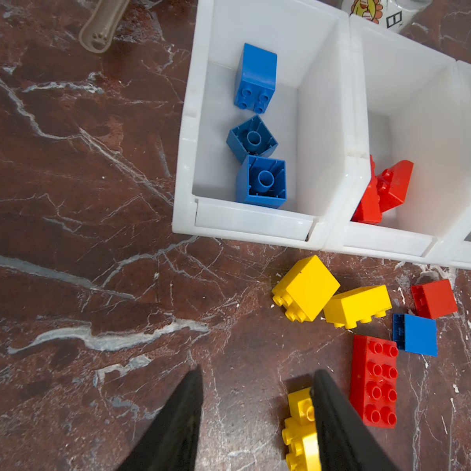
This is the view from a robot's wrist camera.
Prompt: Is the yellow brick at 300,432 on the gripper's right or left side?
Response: right

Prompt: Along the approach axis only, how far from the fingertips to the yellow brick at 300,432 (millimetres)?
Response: 49

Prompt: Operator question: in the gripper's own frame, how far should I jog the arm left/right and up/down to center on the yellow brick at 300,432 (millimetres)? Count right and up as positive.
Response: (33, -118)

